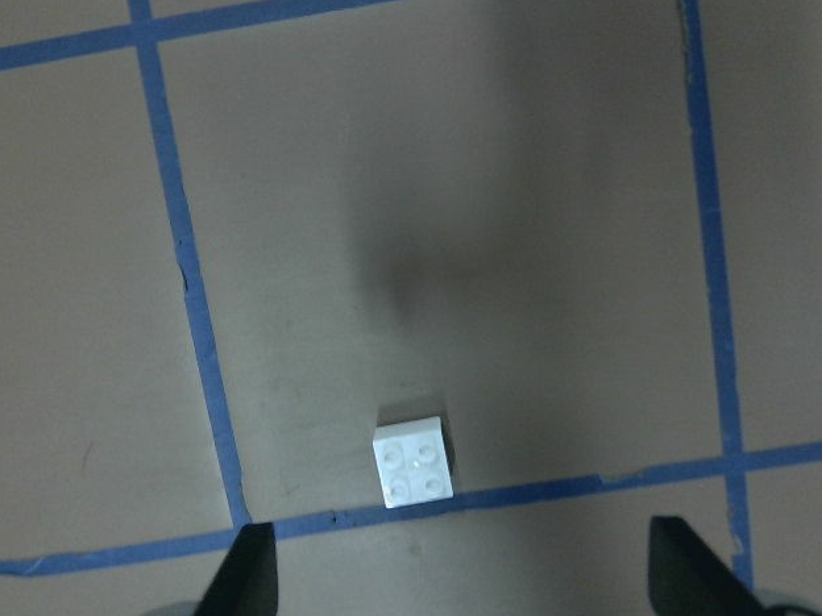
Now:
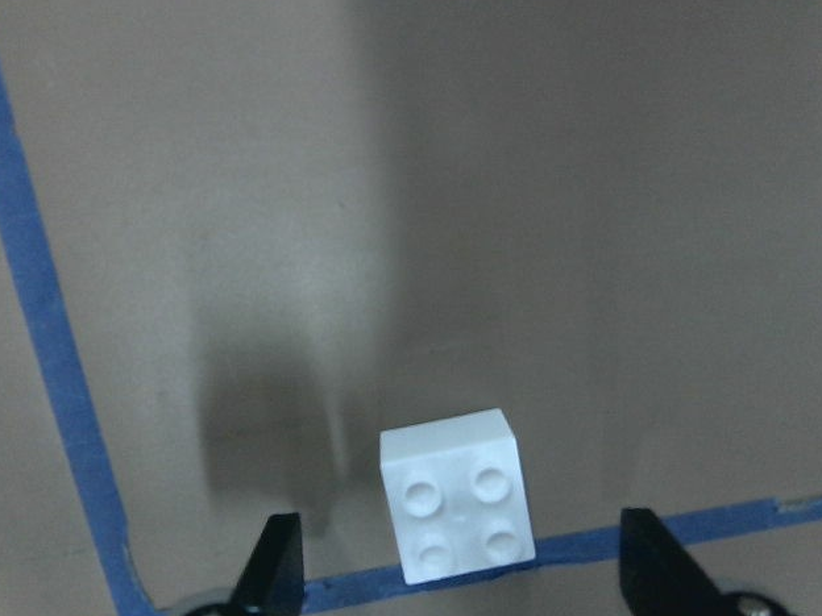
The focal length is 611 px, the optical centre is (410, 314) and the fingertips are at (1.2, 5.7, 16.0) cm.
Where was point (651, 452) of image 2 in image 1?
[526, 444]
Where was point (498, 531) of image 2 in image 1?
[431, 479]
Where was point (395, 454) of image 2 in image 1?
[380, 438]
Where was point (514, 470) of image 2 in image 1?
[440, 447]
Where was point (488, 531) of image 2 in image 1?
[426, 478]
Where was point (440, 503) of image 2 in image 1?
[402, 463]
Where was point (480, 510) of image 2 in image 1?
[422, 467]
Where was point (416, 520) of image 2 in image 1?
[390, 472]
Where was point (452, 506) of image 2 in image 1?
[408, 465]
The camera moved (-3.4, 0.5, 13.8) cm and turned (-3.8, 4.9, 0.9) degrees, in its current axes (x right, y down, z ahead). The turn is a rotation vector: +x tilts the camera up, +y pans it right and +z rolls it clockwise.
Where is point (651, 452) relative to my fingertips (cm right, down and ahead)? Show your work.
Same point in image 1: (526, 444)
Lens distortion: small
Corrected for the turn = (526, 444) rotated by (3.8, -4.9, -0.9) degrees = (473, 399)
Shift in x = 473 − 651 = -178 px
Pixels from centre = 473 − 410 = 63 px
Depth = (focal length × move right − pixels from centre × move ahead) ÷ shift = (611 × (-3.4) − 63 × 13.8) ÷ (-178) = (-2077.4 − 869.4) ÷ (-178) = -2946.8 ÷ (-178) = 16.6 cm
Right of the camera = (x − centre x) × depth ÷ focal length = (651 − 410) × 16.6 ÷ 611 = 6.5 cm
Down from the camera = (y − centre y) × depth ÷ focal length = (452 − 314) × 16.6 ÷ 611 = 3.7 cm
Offset = (right, down, depth) − fingertips = (6.5, 3.7, 16.6) − (1.2, 5.7, 16.0) = (5.3, -2.0, 0.6) cm
If I closed now, would that point be between the fingertips? no
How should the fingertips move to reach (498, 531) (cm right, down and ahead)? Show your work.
Same point in image 1: (431, 479)
Lens distortion: small
Corrected for the turn = (431, 479) rotated by (3.8, -4.9, -0.9) degrees = (381, 436)
Shift in x = 381 − 498 = -117 px
Pixels from centre = 381 − 410 = -29 px
Depth = (focal length × move right − pixels from centre × move ahead) ÷ shift = (611 × (-3.4) − (-29) × 13.8) ÷ (-117) = (-2077.4 − (-400.2)) ÷ (-117) = -1677.2 ÷ (-117) = 14.3 cm
Right of the camera = (x − centre x) × depth ÷ focal length = (498 − 410) × 14.3 ÷ 611 = 2.1 cm
Down from the camera = (y − centre y) × depth ÷ focal length = (531 − 314) × 14.3 ÷ 611 = 5.1 cm
Offset = (right, down, depth) − fingertips = (2.1, 5.1, 14.3) − (1.2, 5.7, 16.0) = (0.9, -0.6, -1.7) cm
If I closed now, would that point be between the fingertips? yes
